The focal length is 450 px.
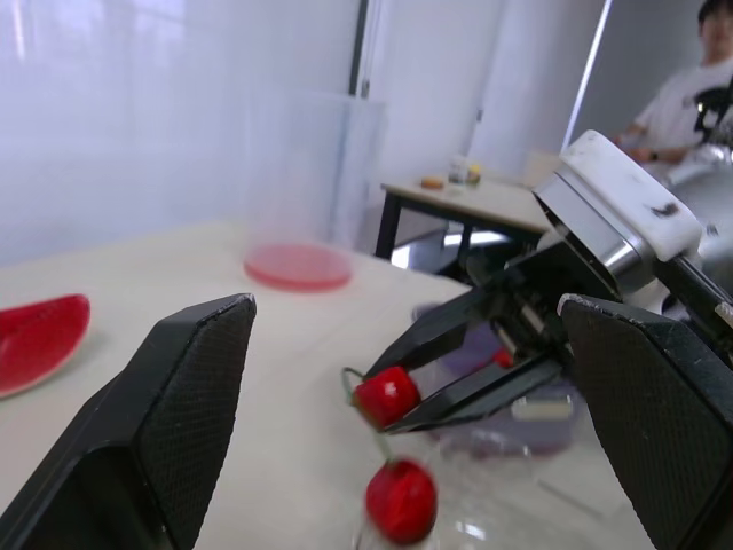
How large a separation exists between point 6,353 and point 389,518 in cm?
34.9

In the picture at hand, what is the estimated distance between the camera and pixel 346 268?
68.4 centimetres

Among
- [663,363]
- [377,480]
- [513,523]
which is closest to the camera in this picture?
[663,363]

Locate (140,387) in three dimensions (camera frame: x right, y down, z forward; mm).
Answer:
(-31, 15, 61)

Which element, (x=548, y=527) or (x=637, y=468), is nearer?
(x=637, y=468)

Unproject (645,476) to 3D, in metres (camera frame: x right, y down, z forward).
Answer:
(0.044, 0.031, 0.072)

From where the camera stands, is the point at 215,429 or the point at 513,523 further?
the point at 513,523

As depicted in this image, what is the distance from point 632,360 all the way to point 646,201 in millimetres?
79

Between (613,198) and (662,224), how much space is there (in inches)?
0.60

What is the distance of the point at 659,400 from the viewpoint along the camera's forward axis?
0.225ft

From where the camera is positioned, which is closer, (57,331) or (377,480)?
(377,480)

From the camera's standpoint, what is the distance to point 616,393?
0.262ft

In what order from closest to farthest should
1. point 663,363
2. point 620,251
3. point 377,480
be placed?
1. point 663,363
2. point 620,251
3. point 377,480

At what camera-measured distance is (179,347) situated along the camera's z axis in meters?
0.07

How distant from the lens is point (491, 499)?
337 mm

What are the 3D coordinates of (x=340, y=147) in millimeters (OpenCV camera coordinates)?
(-38, -167, 579)

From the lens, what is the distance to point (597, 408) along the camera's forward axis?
8.7 cm

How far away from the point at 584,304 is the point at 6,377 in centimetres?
42.5

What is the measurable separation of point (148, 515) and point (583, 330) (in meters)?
0.08

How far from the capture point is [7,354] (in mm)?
353

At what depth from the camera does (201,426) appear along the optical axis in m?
0.07

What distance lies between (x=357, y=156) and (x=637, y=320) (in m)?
0.56

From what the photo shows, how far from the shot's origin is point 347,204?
2.067ft
